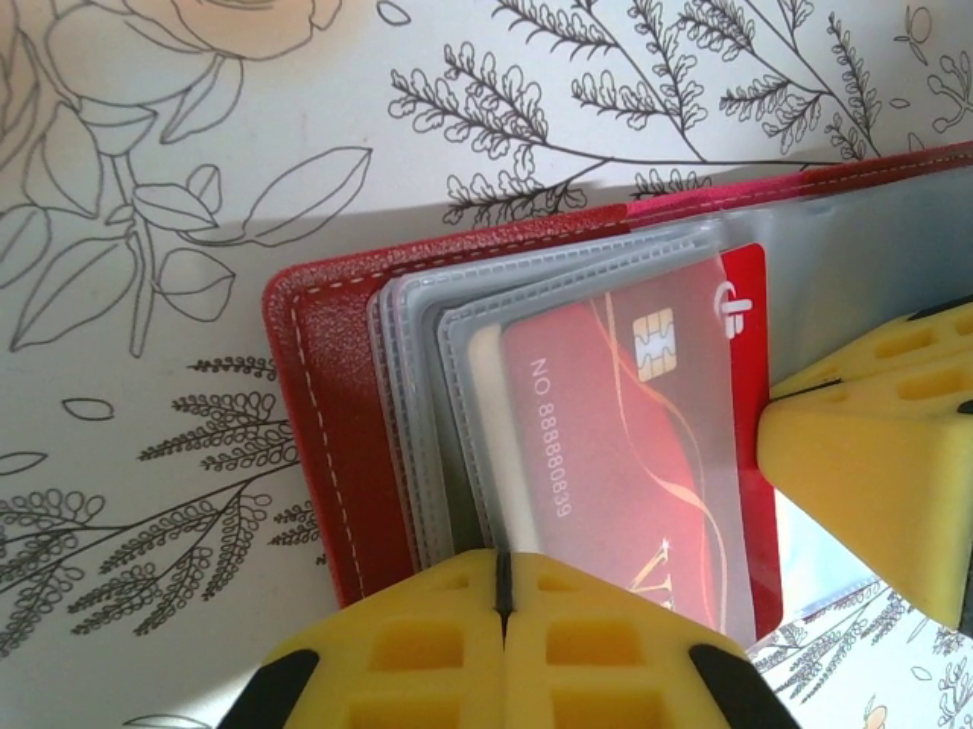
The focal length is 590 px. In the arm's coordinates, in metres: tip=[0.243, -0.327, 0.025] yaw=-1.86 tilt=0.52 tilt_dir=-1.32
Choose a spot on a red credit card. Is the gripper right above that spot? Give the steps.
Red credit card: pixel (630, 398)
Going straight down, the gripper lands at: (475, 551)
Error right in the picture ~ 0.024 m
Error up in the picture ~ 0.027 m
Picture right, in the arm's axes = (cos(yaw), sin(yaw)) = (cos(-1.86), sin(-1.86)) = (-0.285, -0.958)
Picture up, in the arm's axes = (-sin(yaw), cos(yaw)) = (0.958, -0.285)
Move = error right * picture right + error up * picture up = 0.024 * (-0.285, -0.958) + 0.027 * (0.958, -0.285) = (0.019, -0.031) m
Target = tip + move = (0.243, -0.327) + (0.019, -0.031) = (0.262, -0.358) m
Length of the move = sqrt(0.019**2 + (-0.031)**2) = 0.036 m
Lined up (within 0.02 m)? 0.036 >= 0.02, so no
